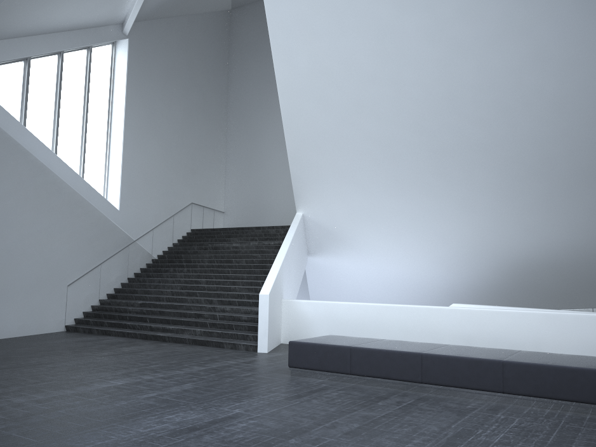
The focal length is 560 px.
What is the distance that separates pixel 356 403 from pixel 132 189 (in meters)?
13.8

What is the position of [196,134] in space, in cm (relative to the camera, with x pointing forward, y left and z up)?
(2386, 432, 380)

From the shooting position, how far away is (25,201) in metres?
14.4

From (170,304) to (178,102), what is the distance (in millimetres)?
9736

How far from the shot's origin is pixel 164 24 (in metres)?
21.3

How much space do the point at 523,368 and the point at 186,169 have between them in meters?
17.7

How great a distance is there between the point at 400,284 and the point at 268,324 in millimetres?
7101

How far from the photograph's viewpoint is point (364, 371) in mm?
8725

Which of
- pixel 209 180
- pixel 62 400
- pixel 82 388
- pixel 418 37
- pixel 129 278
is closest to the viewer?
pixel 62 400

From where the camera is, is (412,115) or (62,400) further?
(412,115)

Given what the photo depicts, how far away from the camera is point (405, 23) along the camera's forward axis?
11174mm

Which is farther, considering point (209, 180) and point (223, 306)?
point (209, 180)

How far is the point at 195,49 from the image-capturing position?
23839mm

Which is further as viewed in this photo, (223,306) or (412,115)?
(223,306)

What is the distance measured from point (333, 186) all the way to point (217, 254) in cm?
523

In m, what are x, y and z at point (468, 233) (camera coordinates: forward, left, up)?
(14.69, -4.42, -0.25)

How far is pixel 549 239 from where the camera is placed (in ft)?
43.8

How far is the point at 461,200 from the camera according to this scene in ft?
45.7

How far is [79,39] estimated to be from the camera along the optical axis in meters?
16.4

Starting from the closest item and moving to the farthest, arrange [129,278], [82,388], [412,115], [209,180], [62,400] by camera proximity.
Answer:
1. [62,400]
2. [82,388]
3. [412,115]
4. [129,278]
5. [209,180]

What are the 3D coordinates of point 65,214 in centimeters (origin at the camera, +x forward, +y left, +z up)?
(1581, 658, 24)

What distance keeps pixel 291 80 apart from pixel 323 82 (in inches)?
38.0

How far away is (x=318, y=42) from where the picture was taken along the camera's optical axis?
499 inches
